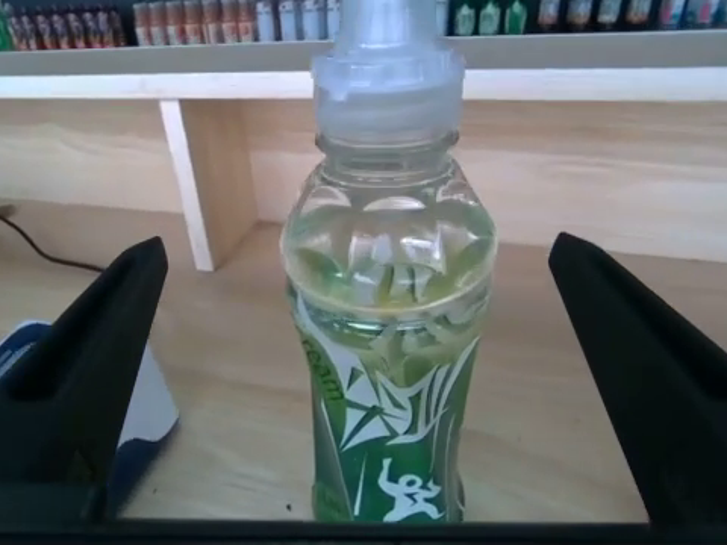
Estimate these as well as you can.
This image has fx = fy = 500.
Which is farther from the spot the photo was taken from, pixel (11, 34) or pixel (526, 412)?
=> pixel (11, 34)
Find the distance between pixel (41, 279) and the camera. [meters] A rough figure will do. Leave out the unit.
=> 0.37
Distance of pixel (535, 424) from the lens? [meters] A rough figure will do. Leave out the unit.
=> 0.25
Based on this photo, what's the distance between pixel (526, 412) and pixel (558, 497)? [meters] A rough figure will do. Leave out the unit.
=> 0.05
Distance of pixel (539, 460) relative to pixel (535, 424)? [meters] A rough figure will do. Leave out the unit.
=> 0.02
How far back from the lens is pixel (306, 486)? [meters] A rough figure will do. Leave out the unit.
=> 0.22
